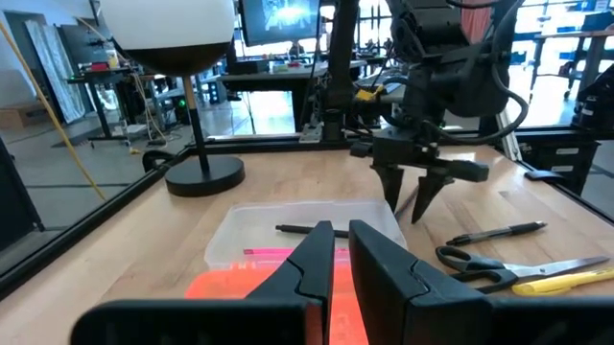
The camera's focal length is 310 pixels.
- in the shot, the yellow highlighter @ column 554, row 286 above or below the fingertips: below
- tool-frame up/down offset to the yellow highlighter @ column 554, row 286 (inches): 6.1 down
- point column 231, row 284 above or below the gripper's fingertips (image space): below
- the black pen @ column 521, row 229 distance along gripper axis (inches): 10.1
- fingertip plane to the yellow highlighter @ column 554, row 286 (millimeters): 158
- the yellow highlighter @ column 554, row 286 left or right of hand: right
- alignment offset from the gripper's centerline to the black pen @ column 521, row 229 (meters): 0.265 right, 0.148 down
